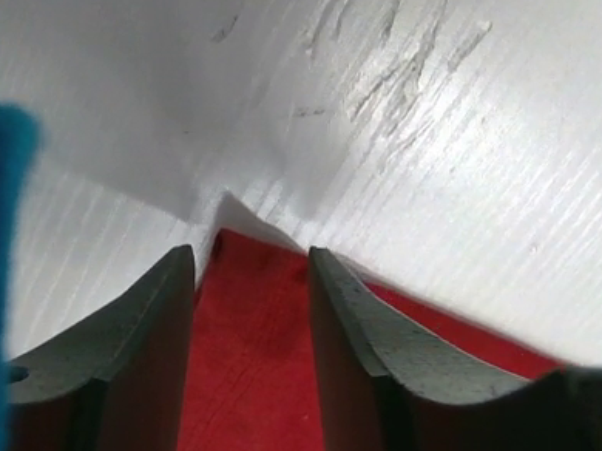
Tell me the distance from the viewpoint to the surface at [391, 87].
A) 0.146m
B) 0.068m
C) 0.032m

A

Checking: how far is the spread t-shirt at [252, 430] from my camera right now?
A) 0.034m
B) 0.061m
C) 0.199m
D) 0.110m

C

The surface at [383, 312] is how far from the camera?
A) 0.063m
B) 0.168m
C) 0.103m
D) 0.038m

C

